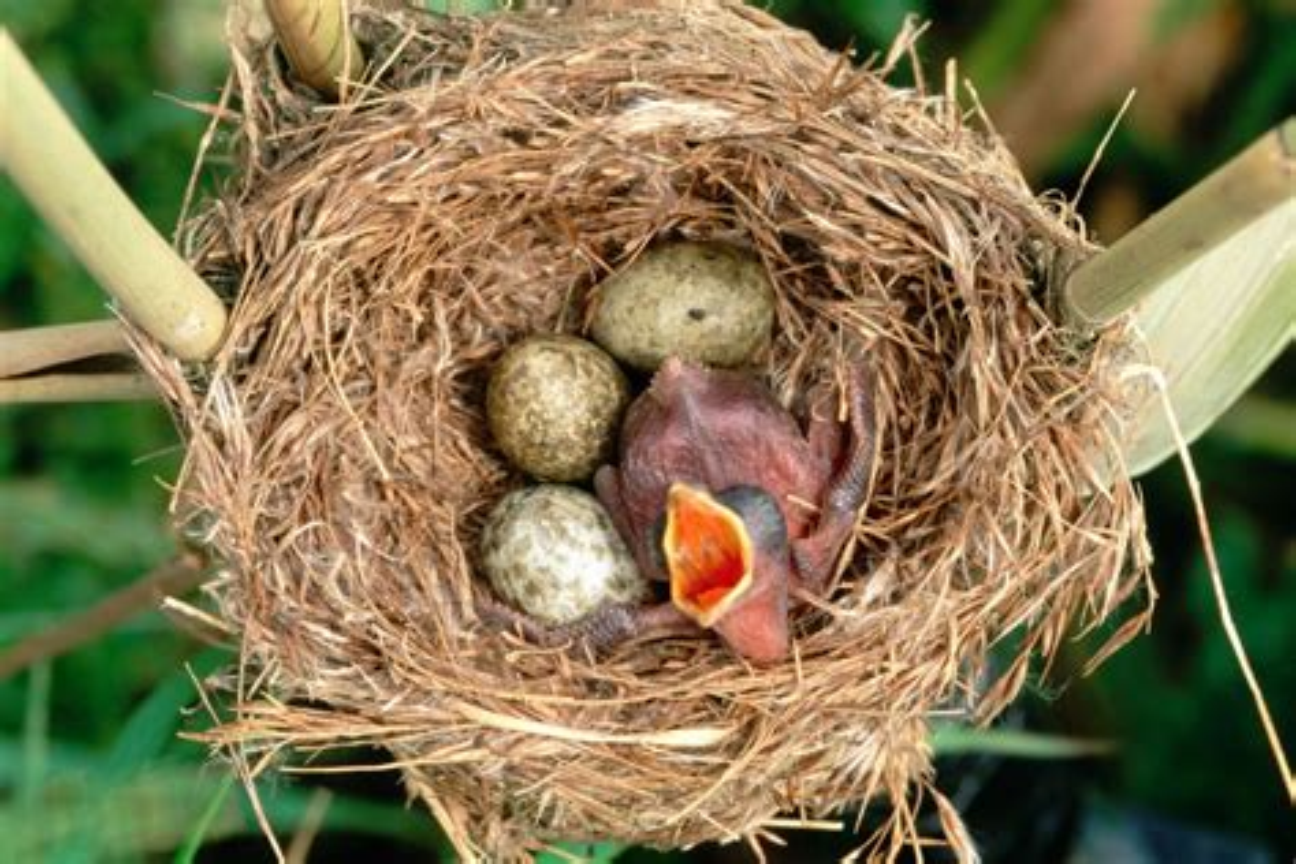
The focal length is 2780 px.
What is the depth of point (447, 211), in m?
0.27
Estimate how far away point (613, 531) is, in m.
0.29
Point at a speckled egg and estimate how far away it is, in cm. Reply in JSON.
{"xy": [687, 307], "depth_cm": 28.9}
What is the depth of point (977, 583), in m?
0.27
